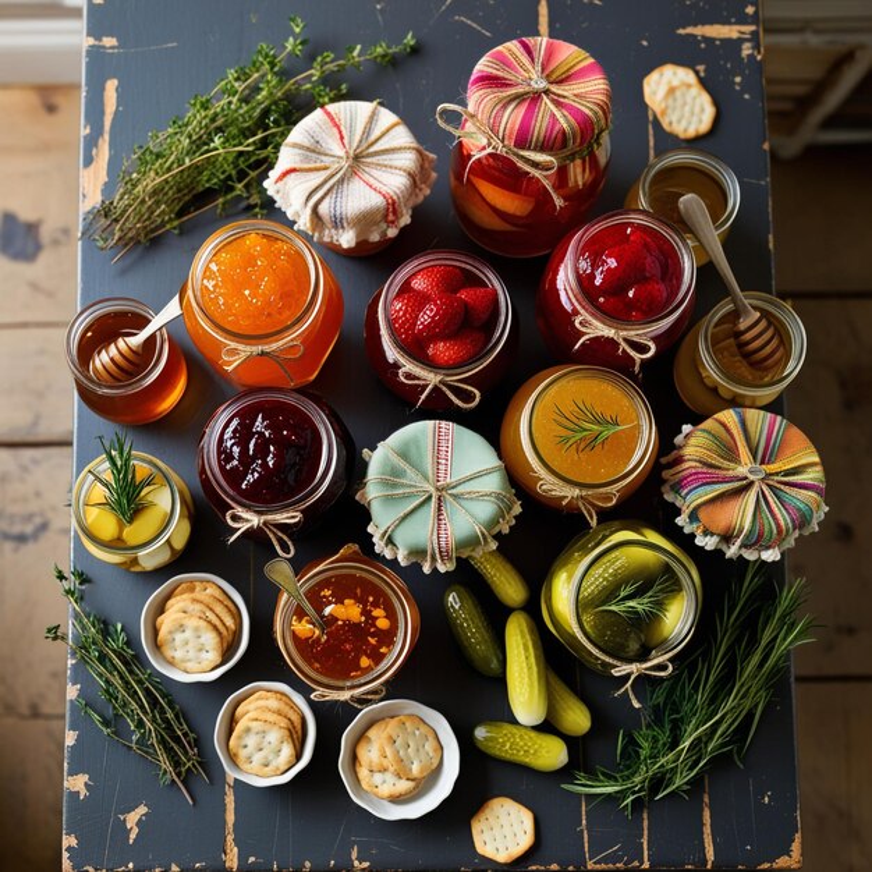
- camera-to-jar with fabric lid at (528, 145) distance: 80.2 cm
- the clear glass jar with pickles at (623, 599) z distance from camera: 83.1 cm
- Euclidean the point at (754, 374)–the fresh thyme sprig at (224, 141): 34.2 cm
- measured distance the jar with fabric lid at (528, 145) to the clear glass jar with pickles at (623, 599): 25.0 cm
